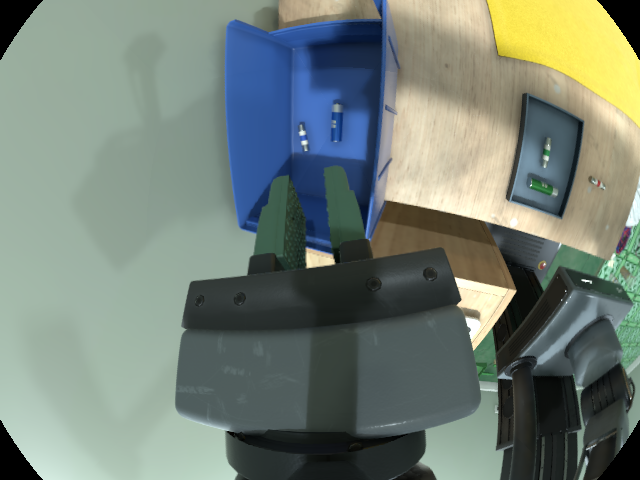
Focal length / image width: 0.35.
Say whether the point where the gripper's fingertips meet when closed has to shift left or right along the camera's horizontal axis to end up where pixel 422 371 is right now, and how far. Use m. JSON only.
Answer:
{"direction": "right", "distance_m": 0.029}

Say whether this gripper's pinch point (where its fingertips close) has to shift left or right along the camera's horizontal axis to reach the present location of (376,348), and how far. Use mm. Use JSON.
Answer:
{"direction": "right", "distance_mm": 18}

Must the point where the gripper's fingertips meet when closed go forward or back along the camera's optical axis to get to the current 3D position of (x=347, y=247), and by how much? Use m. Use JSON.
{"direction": "back", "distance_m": 0.051}

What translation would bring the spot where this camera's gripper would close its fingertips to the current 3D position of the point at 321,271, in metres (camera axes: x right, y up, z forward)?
(0.004, -0.036, -0.060)

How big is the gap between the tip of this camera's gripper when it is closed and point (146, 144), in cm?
15.1

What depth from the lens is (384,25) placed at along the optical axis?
9.6cm

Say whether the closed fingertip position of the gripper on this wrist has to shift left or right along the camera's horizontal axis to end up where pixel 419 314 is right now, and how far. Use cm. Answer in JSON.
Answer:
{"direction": "right", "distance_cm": 3.1}

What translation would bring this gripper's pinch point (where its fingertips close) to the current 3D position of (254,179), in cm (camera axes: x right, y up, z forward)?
(-7.5, 4.6, 12.1)

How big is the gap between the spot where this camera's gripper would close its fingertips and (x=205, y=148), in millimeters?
148

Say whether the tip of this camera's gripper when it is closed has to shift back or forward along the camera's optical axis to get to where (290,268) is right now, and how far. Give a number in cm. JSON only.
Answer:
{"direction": "back", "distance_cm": 3.7}

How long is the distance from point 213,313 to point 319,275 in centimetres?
3.9

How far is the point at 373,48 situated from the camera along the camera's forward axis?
190mm

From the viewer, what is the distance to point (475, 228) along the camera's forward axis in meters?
0.435

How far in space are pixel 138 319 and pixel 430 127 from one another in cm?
37.6

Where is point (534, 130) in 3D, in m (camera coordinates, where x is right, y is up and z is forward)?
(0.259, 0.132, 0.152)

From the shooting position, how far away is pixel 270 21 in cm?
19.7

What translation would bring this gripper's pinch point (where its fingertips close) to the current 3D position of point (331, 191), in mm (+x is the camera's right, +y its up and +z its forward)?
(9, -4, -29)

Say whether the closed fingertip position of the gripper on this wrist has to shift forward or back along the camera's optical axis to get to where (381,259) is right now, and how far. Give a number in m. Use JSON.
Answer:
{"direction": "back", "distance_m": 0.062}

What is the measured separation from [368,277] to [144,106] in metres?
0.205

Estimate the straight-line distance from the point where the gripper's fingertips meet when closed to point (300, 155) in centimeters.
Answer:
20.1
